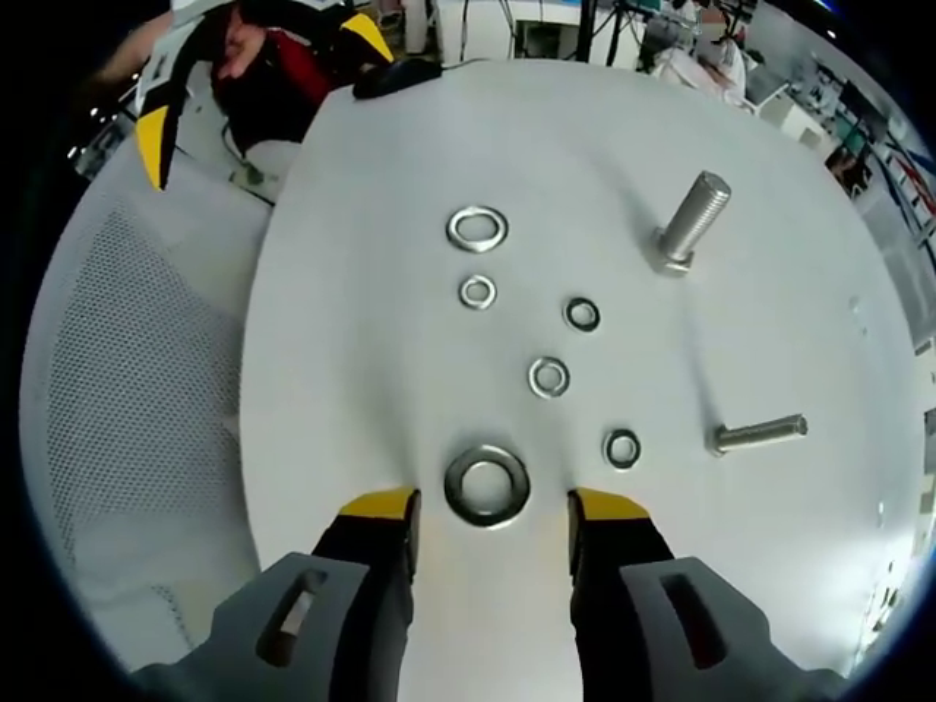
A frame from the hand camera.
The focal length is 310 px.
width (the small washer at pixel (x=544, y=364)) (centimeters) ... 2
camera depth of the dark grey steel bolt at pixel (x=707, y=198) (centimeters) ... 10
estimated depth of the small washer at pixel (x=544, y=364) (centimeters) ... 14
